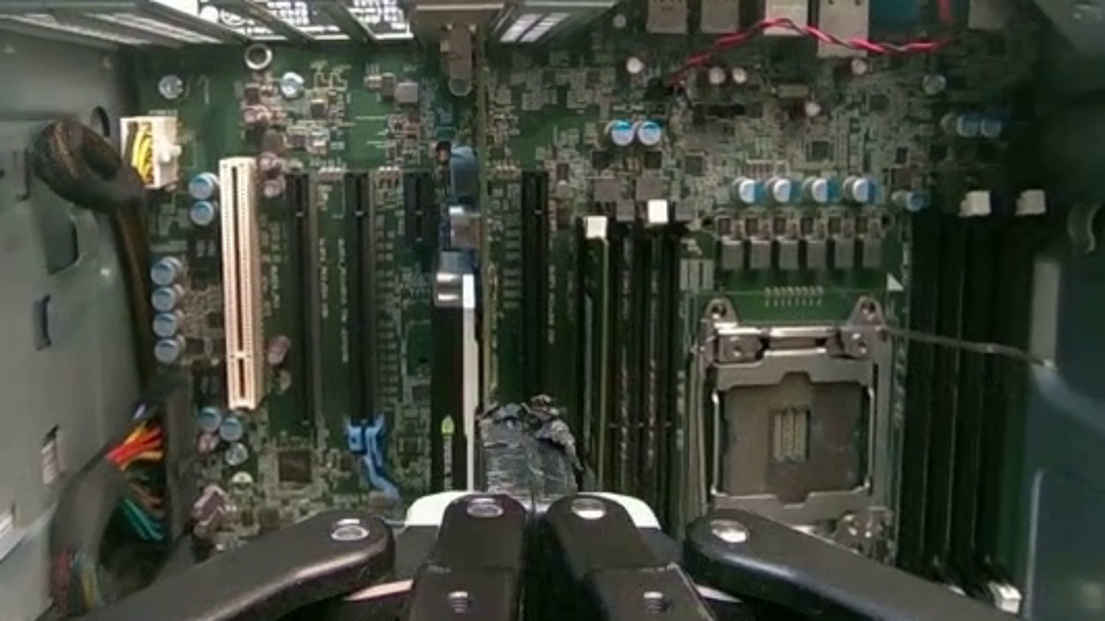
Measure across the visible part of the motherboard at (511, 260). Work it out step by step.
Physical size ≈ 27.6 cm
Opposite edges: (151, 255), (913, 267)
Size in the image = sqrt((913 - 151)^2 + (267 - 255)^2) = 762 px
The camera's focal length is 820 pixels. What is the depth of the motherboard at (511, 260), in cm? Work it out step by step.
Depth = focal length * physical size / size in the image = 820 * 27.6 / 762 = 29.7 cm
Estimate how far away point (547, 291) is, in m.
0.291
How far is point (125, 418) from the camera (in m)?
0.279
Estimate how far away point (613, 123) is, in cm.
28.5
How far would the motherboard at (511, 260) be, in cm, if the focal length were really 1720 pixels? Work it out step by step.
Depth = focal length * physical size / size in the image = 1720 * 27.6 / 762 = 62.3 cm
